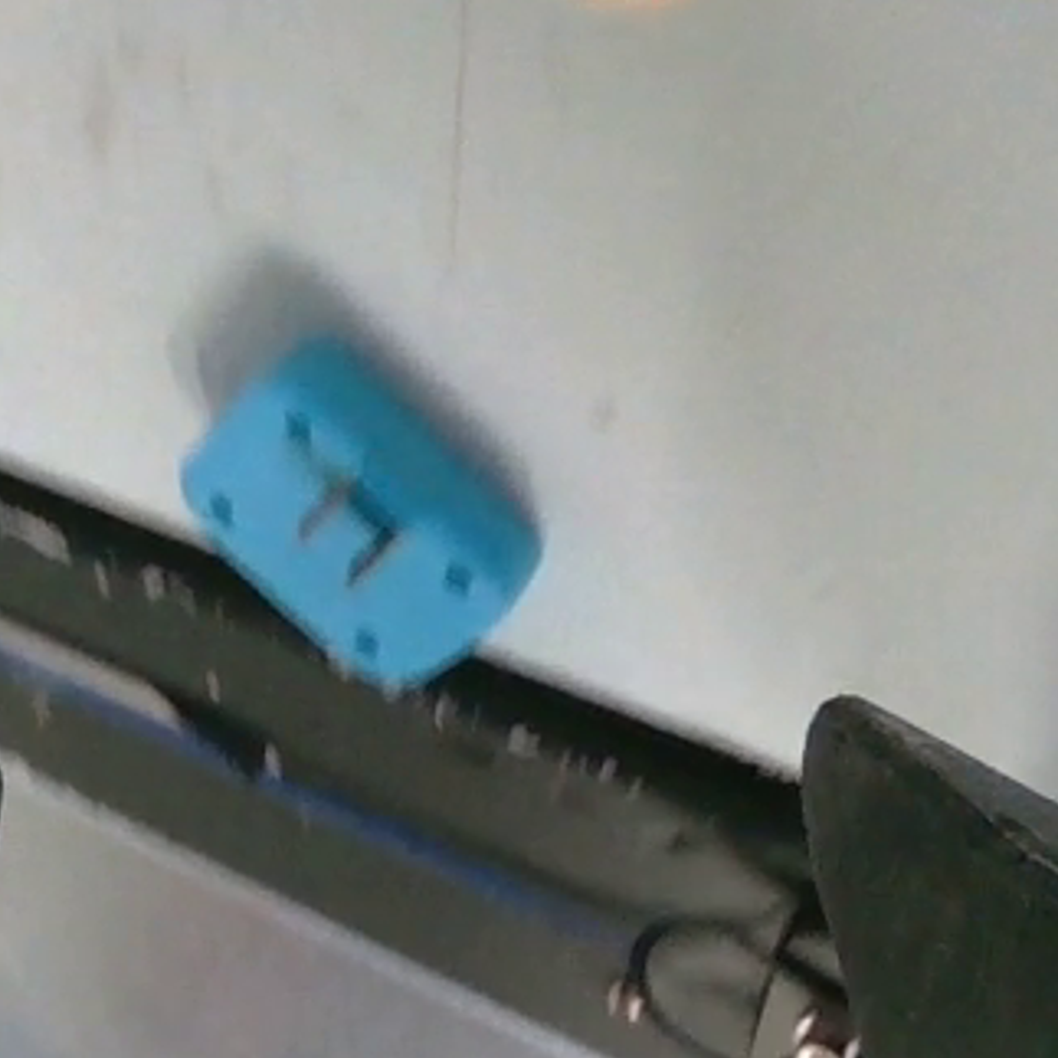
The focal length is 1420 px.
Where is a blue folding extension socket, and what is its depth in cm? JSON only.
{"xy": [375, 535], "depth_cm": 26.7}
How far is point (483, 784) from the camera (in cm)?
32.6
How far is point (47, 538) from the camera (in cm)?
35.9
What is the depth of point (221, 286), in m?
0.268
